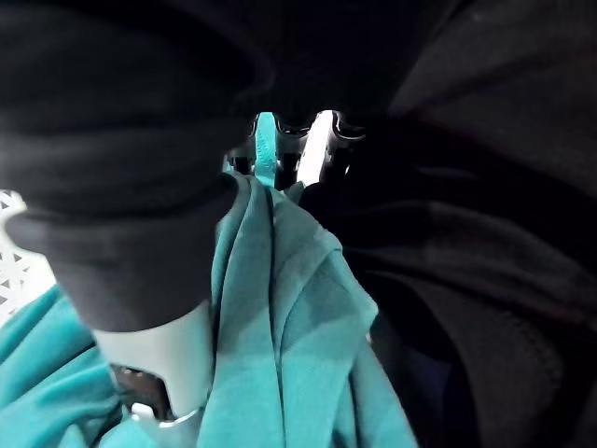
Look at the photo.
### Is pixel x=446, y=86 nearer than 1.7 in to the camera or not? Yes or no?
No

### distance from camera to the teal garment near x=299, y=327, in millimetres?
79

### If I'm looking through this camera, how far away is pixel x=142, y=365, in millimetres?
64

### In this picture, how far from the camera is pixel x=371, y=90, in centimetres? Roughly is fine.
7

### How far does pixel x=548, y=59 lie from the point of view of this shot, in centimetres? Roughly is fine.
7

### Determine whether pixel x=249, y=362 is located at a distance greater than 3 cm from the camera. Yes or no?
Yes

